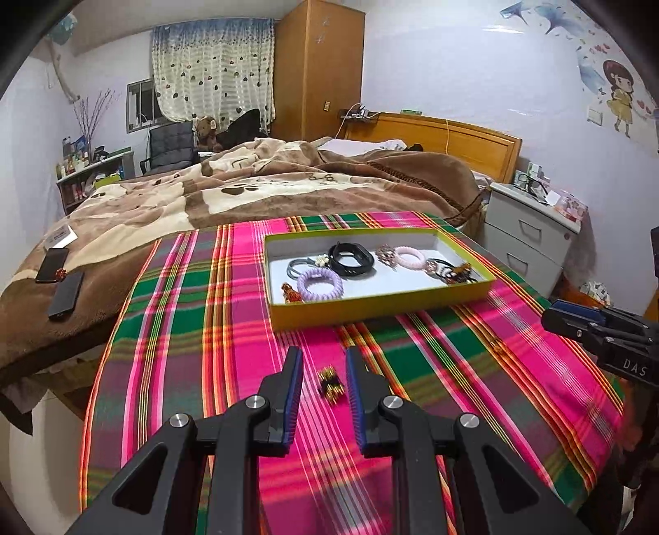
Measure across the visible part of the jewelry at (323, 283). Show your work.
True size ≈ 5.1 cm
Edge pixels: (297, 285), (342, 282)
Size in the image = √((342 - 297)² + (285 - 282)²) = 45 px
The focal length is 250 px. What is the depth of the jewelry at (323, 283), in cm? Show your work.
Distance = focal length × true size / size in the image = 250 × 5.1 / 45 = 28.3 cm
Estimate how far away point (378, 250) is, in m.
0.368
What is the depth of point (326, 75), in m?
1.541
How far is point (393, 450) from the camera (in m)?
0.065
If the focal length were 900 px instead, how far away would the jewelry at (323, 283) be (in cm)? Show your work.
Distance = focal length × true size / size in the image = 900 × 5.1 / 45 = 102.0 cm
